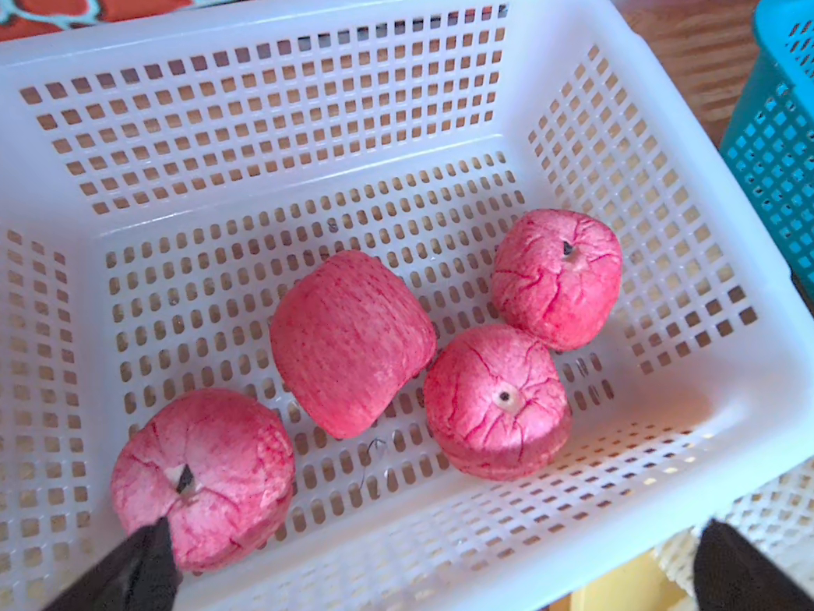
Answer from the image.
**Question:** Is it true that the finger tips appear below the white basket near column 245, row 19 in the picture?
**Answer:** Yes.

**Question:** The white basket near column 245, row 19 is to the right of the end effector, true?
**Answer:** no

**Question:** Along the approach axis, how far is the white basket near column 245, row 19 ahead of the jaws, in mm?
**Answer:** Something like 214 mm.

